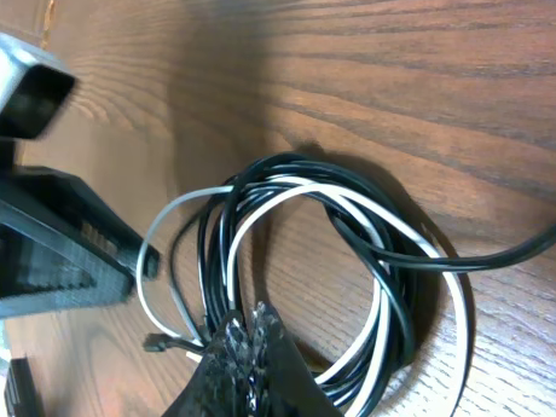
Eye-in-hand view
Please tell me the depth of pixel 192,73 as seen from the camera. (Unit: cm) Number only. 29.1
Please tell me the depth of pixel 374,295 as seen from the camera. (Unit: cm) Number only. 14.8
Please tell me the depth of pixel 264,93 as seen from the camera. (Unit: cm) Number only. 22.6
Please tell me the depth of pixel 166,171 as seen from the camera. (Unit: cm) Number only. 30.0
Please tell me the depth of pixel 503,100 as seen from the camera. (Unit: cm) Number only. 13.5
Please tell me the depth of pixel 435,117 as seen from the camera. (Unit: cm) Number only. 15.1
